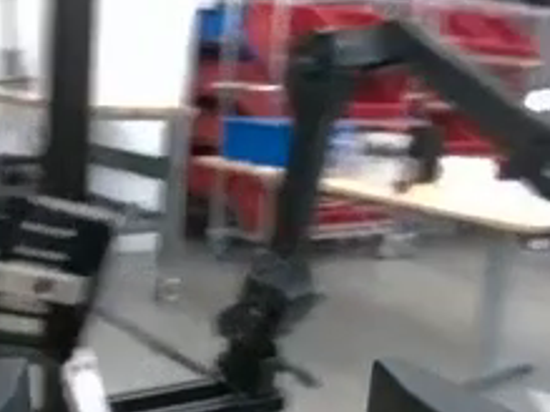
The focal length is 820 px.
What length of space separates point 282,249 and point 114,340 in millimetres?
2770

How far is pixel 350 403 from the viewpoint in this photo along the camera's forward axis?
3221mm

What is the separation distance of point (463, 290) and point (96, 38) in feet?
15.076

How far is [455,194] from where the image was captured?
3371mm

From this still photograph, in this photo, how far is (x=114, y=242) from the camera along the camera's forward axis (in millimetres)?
280

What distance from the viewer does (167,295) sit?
13.665 feet

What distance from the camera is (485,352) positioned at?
3680 mm

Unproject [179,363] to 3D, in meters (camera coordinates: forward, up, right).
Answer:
(3.344, -0.651, -0.399)

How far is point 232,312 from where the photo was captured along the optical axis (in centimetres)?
87.8

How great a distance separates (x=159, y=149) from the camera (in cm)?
425.0

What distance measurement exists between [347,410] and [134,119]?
167.0 cm

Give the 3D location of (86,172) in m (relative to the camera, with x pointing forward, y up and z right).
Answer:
(0.707, 0.030, -0.167)

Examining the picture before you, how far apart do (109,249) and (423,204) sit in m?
2.922

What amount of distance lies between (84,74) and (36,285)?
45.7 centimetres

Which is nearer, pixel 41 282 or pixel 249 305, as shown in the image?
pixel 41 282

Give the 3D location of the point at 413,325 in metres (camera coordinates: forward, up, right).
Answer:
(4.281, -0.608, 0.679)

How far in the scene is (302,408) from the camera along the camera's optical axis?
3.110 m

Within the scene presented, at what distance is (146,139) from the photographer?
4.221 meters

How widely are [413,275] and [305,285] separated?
4.540m
